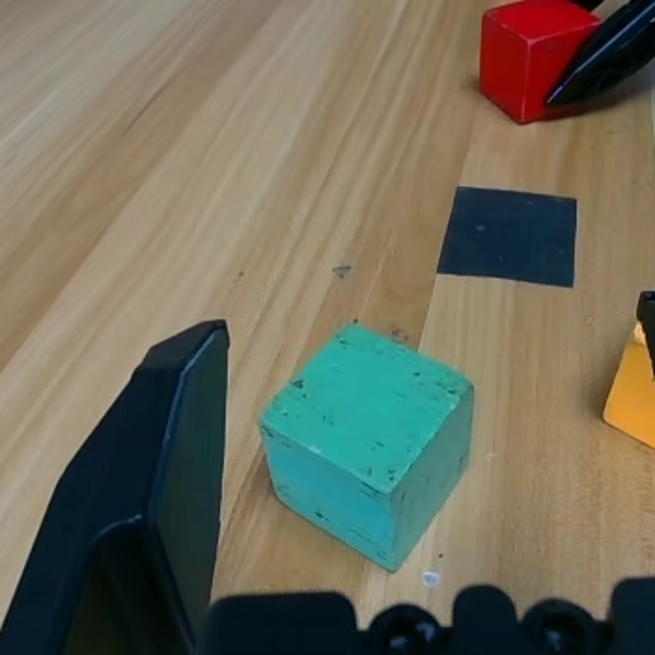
Looking at the green block at pixel [368, 430], how wide is it?
Answer: Just about 5.3 cm.
Estimate how far from the lens the green block at pixel [368, 430] is.
Answer: It's roughly 17.7 cm from the lens.
For this photo, is the yellow block at pixel [633, 411] or the red block at pixel [534, 36] closer to the camera?
Answer: The yellow block is closest.
